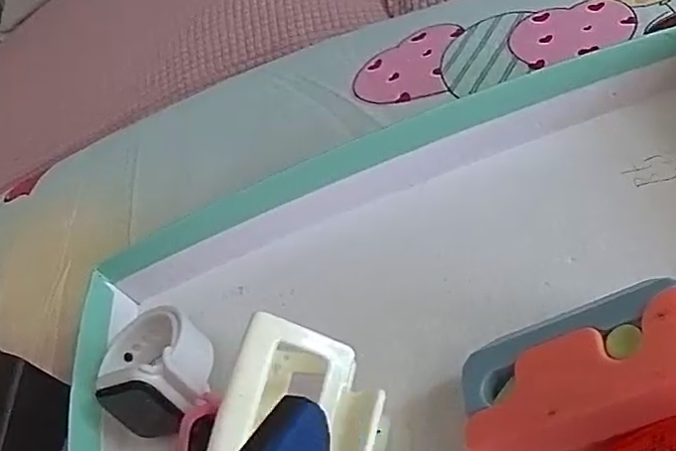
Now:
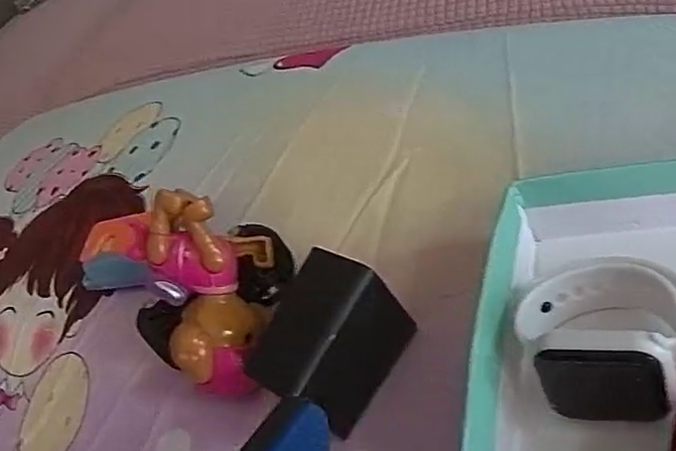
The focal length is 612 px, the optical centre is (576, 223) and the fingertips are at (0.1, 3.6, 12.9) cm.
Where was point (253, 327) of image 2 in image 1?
out of view
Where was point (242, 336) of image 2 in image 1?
out of view
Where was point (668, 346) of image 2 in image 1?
[154, 372]
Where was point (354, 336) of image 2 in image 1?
[24, 411]
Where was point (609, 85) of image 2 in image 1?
[197, 152]
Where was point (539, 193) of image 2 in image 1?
[114, 268]
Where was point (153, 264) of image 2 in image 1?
out of view
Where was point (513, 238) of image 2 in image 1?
[105, 310]
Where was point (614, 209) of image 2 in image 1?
[174, 265]
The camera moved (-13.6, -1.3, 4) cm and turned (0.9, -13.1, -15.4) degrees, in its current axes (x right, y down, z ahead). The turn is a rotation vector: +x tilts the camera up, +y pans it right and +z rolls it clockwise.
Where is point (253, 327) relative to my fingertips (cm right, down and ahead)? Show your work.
Match in image 1: out of view, so can't triangulate
Depth ~ 20.1 cm
Right of the camera ~ -11.9 cm
Down from the camera ~ 3.8 cm
From the fingertips = (right, down, depth) - fingertips = (-11.9, 3.8, 20.1) - (0.1, 3.6, 12.9) = (-12.0, 0.2, 7.2) cm
If I closed now, would that point be between the fingertips? no
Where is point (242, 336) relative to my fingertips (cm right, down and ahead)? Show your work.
Match in image 1: out of view, so can't triangulate
Depth ~ 19.5 cm
Right of the camera ~ -12.1 cm
Down from the camera ~ 4.1 cm
From the fingertips = (right, down, depth) - fingertips = (-12.1, 4.1, 19.5) - (0.1, 3.6, 12.9) = (-12.2, 0.5, 6.6) cm
If I closed now, would that point be between the fingertips? no
